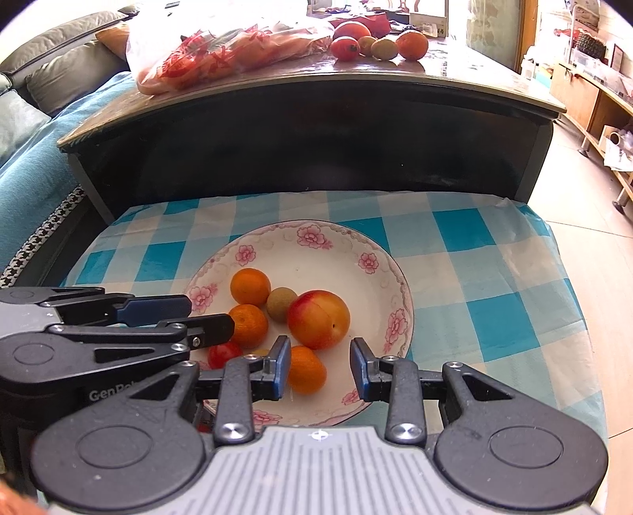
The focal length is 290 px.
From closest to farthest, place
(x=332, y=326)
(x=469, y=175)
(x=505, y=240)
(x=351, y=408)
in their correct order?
(x=351, y=408) < (x=332, y=326) < (x=505, y=240) < (x=469, y=175)

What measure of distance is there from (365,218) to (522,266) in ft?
0.557

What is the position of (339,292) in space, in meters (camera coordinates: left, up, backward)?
(-0.018, -0.014, -0.244)

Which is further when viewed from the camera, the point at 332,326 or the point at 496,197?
the point at 496,197

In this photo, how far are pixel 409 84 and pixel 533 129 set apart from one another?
0.477 ft

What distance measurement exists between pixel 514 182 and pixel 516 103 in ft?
0.354

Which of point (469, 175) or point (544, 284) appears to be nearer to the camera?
point (544, 284)

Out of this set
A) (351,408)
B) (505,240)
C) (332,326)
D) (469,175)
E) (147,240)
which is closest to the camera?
(351,408)

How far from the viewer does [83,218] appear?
400 mm

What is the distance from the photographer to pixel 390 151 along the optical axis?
0.281m

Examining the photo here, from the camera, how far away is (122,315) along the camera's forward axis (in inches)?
5.82

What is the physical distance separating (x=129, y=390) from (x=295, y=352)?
12.8 centimetres

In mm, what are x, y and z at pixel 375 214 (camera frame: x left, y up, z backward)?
(-61, 65, -304)

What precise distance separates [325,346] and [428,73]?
24.7 centimetres

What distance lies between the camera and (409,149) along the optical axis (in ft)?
0.903

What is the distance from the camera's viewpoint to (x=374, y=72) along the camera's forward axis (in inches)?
8.13

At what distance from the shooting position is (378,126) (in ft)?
0.848

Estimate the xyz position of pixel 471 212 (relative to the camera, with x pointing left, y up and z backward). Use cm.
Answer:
(-16.8, 7.0, -28.8)

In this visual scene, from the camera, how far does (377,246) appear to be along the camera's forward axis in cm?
23.4

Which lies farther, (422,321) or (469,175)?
(469,175)

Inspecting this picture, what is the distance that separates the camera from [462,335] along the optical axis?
21.2 cm

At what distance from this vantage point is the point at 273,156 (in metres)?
0.304

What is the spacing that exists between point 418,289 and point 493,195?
0.569 ft
